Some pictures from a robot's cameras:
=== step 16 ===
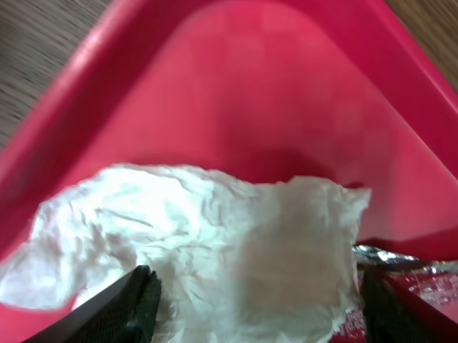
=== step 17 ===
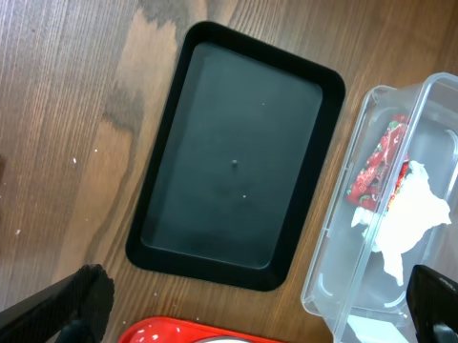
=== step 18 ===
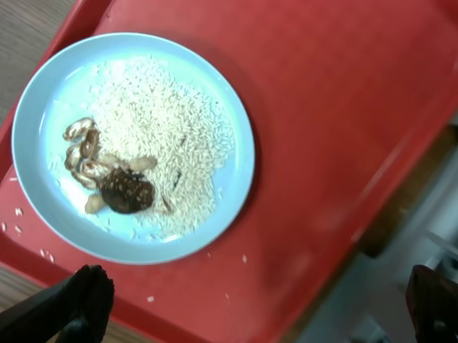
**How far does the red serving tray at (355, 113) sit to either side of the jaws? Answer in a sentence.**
I need to move sideways to line up with the red serving tray at (355, 113), and the move is 8.6 centimeters right.

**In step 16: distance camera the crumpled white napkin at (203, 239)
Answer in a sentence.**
From the look of it, the crumpled white napkin at (203, 239) is 10.7 centimeters from the camera.

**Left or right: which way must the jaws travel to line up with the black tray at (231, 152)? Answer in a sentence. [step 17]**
With the gripper as reference, the black tray at (231, 152) sits to the left.

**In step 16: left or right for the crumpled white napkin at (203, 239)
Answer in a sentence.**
Measured against the claw, the crumpled white napkin at (203, 239) lies left.

